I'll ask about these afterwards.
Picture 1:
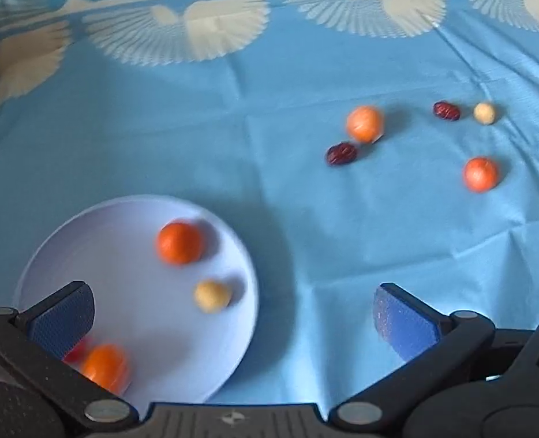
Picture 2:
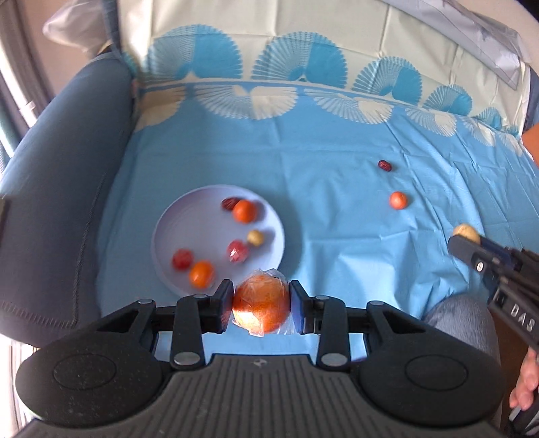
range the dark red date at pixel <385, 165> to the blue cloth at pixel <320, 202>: 7 inches
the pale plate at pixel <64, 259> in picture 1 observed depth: 13 inches
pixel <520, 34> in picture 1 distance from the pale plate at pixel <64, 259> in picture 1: 28 inches
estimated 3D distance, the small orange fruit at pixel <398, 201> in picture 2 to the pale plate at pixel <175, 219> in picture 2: 16 inches
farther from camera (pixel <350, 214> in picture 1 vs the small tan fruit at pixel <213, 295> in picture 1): pixel <350, 214> in picture 1
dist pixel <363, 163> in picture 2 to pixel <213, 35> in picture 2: 19 inches
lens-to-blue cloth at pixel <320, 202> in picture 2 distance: 17 inches
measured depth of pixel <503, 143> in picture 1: 17 inches
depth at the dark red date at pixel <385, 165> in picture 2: 19 inches
